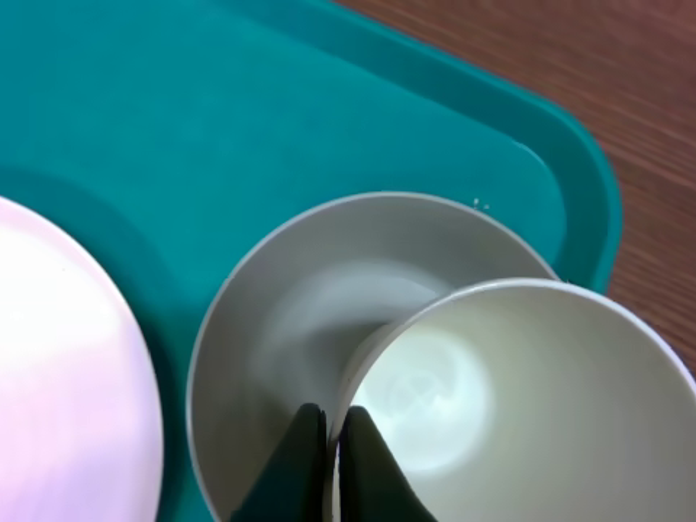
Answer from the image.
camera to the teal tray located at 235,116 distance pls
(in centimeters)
19.6

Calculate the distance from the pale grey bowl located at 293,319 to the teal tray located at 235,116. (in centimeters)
9.1

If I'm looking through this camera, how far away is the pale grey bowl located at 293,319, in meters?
0.167

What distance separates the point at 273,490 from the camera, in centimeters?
6.1

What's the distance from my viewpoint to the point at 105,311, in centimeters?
16.6

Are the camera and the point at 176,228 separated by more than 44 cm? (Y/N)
N

